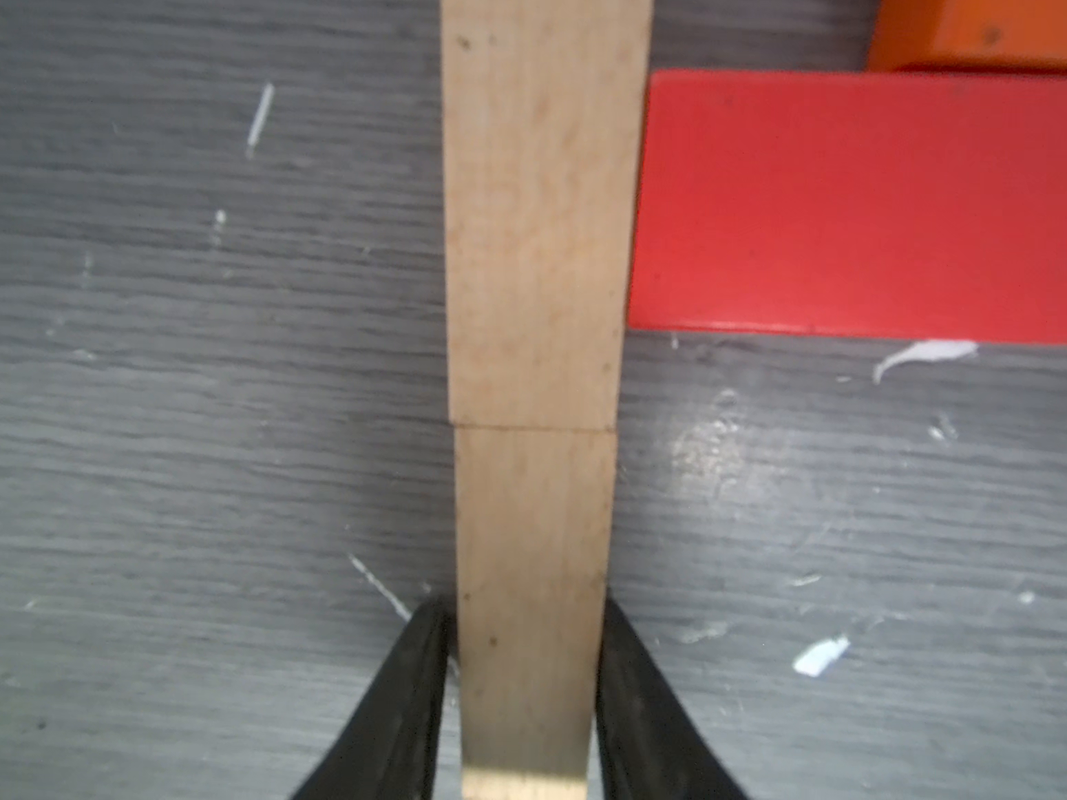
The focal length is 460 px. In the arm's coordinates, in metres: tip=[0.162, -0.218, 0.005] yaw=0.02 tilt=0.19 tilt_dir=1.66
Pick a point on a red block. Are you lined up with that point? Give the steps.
Red block: at (871, 210)
Spot straight below the gripper: (508, 631)
Gap right in the image ~ 0.046 m
Gap up in the image ~ 0.077 m
Image right, in the arm's axes = (cos(yaw), sin(yaw)) = (cos(0.02), sin(0.02)) = (1.000, 0.020)
Image up, in the arm's axes = (-sin(yaw), cos(yaw)) = (-0.020, 1.000)
Move = gap right * image right + gap up * image up = 0.046 * (1.000, 0.020) + 0.077 * (-0.020, 1.000) = (0.044, 0.078) m
Target = tip + move = (0.162, -0.218) + (0.044, 0.078) = (0.206, -0.140) m
Length of the move = sqrt(0.044**2 + 0.078**2) = 0.090 m
Lined up (within 0.02 m)? 0.090 >= 0.02, so no
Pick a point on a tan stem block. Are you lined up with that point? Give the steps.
Tan stem block: at (533, 546)
Spot straight below the gripper: (508, 631)
Gap right in the image ~ 0.005 m
Gap up in the image ~ 0.032 m
Image right, in the arm's axes = (cos(yaw), sin(yaw)) = (cos(0.02), sin(0.02)) = (1.000, 0.020)
Image up, in the arm's axes = (-sin(yaw), cos(yaw)) = (-0.020, 1.000)
Move = gap right * image right + gap up * image up = 0.005 * (1.000, 0.020) + 0.032 * (-0.020, 1.000) = (0.004, 0.032) m
Target = tip + move = (0.162, -0.218) + (0.004, 0.032) = (0.166, -0.186) m
Length of the move = sqrt(0.004**2 + 0.032**2) = 0.032 m
Lined up (within 0.02 m)? 0.032 >= 0.02, so no
